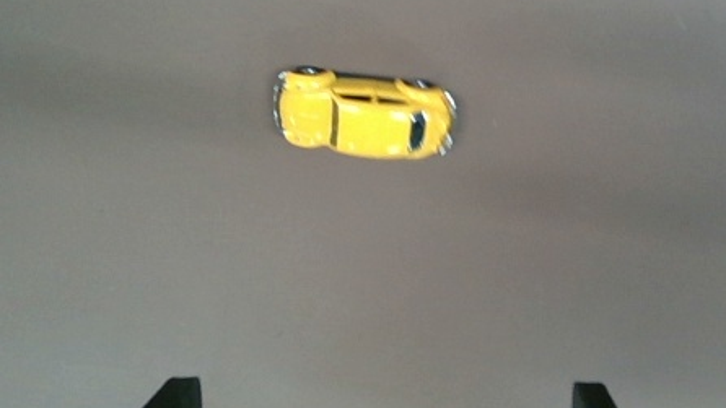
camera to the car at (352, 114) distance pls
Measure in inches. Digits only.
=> 14.2
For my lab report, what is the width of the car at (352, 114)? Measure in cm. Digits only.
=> 4.9
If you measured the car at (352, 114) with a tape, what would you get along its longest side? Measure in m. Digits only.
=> 0.109
